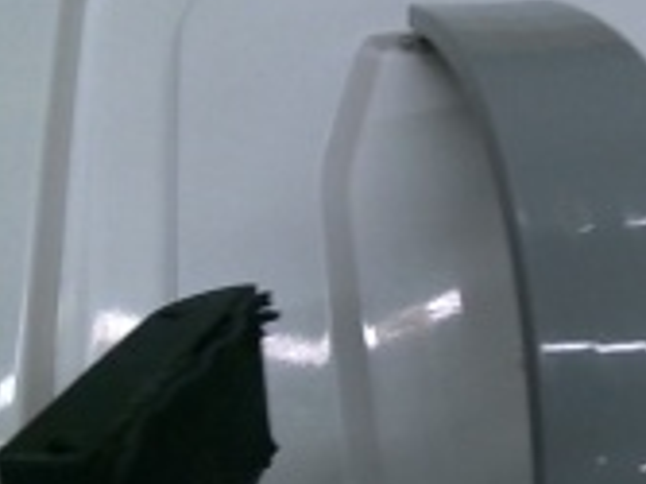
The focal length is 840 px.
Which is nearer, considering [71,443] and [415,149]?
[71,443]

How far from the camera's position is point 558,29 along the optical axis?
0.369 ft

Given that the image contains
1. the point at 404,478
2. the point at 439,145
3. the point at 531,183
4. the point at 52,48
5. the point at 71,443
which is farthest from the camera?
the point at 52,48

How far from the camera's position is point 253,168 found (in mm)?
156

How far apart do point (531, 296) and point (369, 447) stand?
52 millimetres

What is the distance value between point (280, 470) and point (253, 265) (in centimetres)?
3.6

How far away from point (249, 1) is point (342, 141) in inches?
1.52

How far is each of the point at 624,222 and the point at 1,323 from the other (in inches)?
4.02

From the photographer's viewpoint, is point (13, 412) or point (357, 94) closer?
point (13, 412)

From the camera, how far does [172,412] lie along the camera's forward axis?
2.95 inches

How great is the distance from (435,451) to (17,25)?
0.114 m

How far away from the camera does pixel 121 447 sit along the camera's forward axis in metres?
0.069

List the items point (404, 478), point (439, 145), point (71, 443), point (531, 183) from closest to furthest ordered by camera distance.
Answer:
point (71, 443), point (531, 183), point (404, 478), point (439, 145)

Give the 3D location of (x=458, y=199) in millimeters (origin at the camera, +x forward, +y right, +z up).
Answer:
(146, 24, 7)

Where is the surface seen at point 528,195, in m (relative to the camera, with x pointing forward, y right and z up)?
(0.091, 0.023, 0.005)

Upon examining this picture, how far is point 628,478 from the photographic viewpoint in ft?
0.254

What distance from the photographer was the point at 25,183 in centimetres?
15.9

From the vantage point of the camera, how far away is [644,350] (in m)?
0.081

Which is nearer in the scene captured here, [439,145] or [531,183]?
[531,183]

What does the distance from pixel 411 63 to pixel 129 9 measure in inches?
2.26

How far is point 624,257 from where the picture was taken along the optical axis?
85mm

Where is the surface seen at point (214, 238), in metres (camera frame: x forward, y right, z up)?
(0.151, -0.017, 0.000)

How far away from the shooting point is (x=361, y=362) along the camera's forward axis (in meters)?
0.135
